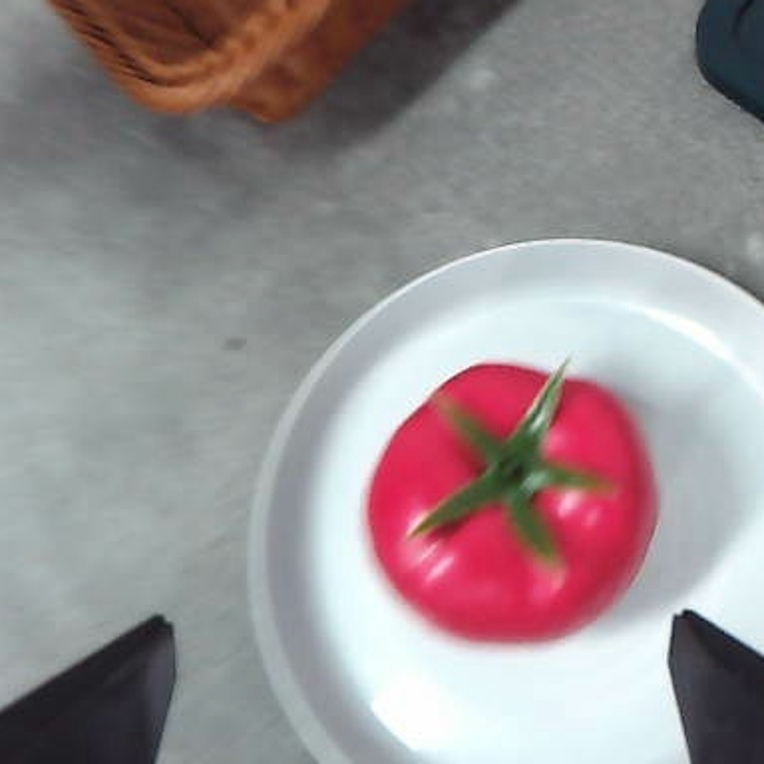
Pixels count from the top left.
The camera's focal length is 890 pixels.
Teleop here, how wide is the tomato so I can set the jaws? 7.8 cm
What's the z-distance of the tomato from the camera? 23.4 cm
